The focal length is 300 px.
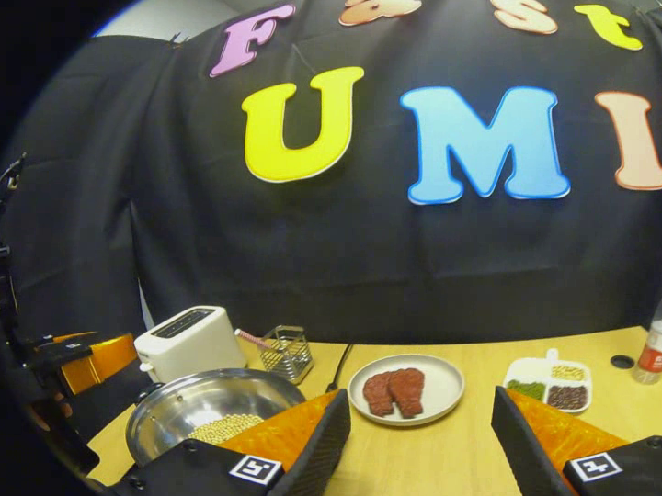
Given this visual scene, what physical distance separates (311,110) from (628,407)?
0.954 m

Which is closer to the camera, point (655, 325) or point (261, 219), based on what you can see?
point (655, 325)

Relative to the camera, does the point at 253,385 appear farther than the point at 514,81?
No

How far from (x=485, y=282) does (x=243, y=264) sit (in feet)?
2.052

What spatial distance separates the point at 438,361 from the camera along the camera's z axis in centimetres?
50.7

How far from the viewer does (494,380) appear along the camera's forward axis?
0.426 meters

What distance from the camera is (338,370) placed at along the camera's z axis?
1.829 ft

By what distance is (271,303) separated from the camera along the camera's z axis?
79.4 centimetres

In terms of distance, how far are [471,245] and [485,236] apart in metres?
0.040

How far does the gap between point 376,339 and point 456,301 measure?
229 mm

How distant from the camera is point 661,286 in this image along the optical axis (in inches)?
14.71

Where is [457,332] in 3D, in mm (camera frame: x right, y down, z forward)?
(288, 224, 616)

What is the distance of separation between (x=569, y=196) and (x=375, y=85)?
1.745ft

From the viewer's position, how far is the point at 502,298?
0.564 m

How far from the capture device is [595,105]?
0.401 m

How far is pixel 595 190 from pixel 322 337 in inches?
31.28

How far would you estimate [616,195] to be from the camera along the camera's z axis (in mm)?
418

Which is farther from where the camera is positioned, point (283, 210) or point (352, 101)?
point (283, 210)

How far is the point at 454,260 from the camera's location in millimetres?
597

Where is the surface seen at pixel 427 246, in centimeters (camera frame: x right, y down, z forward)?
(20.7, -0.5, 61.5)

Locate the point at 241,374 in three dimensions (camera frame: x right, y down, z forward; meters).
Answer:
(-0.147, 0.204, 0.394)
